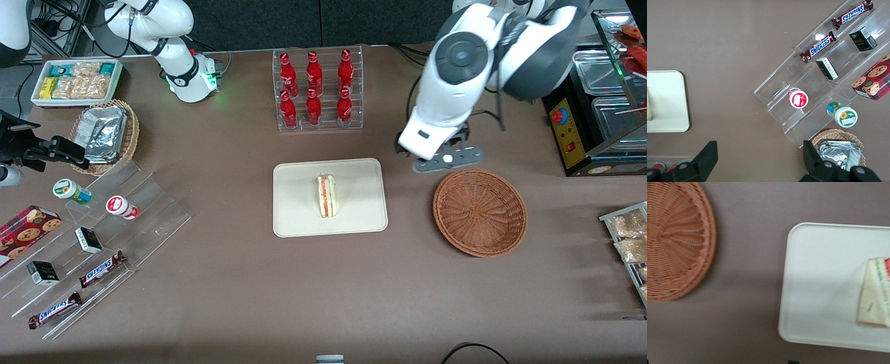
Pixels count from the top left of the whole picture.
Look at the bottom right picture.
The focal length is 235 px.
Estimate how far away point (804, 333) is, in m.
0.536
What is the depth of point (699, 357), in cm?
59.7
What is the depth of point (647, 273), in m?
0.541
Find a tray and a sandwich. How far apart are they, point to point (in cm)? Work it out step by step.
Tray: pixel (820, 285), depth ~ 50.1 cm
Sandwich: pixel (883, 301), depth ~ 42.0 cm
Gap across the image ~ 9.0 cm
Depth gap = 50.1 - 42.0 = 8.1 cm
Distance = sqrt(gap across the image**2 + depth gap**2) = sqrt(9.0**2 + 8.1**2) = 12.1 cm
